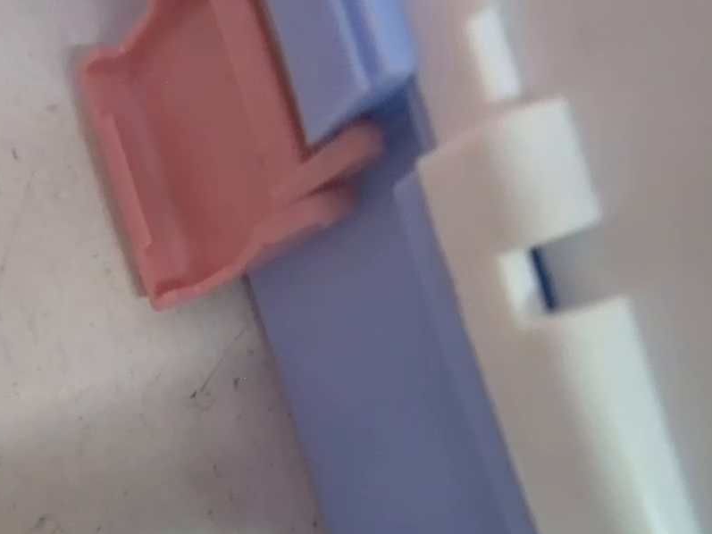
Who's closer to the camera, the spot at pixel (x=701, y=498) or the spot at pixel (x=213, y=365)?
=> the spot at pixel (x=701, y=498)
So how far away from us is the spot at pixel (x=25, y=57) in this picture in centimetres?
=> 11.6 centimeters
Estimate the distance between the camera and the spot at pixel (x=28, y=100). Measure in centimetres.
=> 11.4 centimeters
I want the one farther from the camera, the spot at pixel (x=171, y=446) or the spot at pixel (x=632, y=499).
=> the spot at pixel (x=171, y=446)
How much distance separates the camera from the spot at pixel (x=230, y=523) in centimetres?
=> 11.8 centimeters
